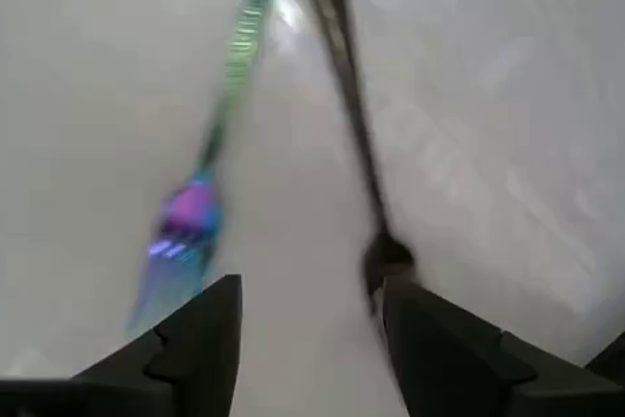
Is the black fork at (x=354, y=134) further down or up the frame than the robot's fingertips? up
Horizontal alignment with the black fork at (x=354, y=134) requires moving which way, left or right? right
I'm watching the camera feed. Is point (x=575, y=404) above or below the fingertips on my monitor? below
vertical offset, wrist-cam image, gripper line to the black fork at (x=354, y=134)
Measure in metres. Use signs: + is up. 0.025
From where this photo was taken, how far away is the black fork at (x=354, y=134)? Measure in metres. 0.177
